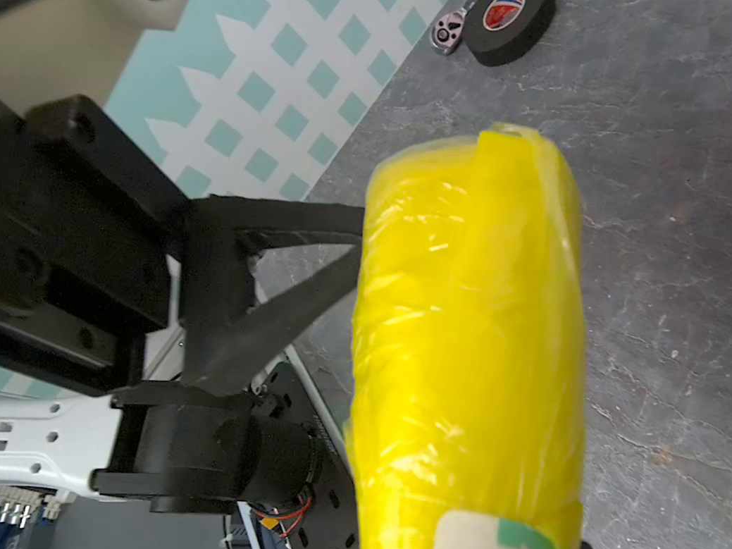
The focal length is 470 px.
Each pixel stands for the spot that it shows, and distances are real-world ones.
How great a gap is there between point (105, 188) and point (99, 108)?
21 millimetres

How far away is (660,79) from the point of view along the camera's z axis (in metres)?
0.330

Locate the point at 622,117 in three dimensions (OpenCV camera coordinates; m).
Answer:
(0.196, -0.112, 0.340)

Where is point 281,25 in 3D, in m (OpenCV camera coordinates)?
(-0.081, -0.242, 0.552)

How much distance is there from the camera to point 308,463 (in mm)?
388

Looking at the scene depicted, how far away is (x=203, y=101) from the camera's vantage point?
1.821 ft

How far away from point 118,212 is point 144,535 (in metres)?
0.497

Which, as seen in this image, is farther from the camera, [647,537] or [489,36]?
[489,36]

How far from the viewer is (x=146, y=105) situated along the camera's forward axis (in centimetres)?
53.6

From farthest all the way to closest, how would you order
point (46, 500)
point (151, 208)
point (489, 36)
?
point (46, 500) → point (489, 36) → point (151, 208)

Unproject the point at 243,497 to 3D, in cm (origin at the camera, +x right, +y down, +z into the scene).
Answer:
(-8.1, 14.4, 33.8)

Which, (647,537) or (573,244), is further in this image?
(647,537)

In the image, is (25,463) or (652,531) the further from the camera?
(25,463)

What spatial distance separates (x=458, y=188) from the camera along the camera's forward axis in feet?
0.330

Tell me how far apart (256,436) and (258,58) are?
1.253ft

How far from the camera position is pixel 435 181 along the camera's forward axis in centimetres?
10.3

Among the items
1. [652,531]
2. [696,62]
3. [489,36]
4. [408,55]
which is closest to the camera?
[652,531]

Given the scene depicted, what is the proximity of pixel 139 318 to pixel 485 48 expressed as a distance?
1.316ft

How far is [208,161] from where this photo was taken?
584mm

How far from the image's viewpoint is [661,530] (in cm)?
22.2

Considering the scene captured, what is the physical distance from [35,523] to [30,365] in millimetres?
676

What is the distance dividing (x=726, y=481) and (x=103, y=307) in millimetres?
284

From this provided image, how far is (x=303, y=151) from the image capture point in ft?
2.044
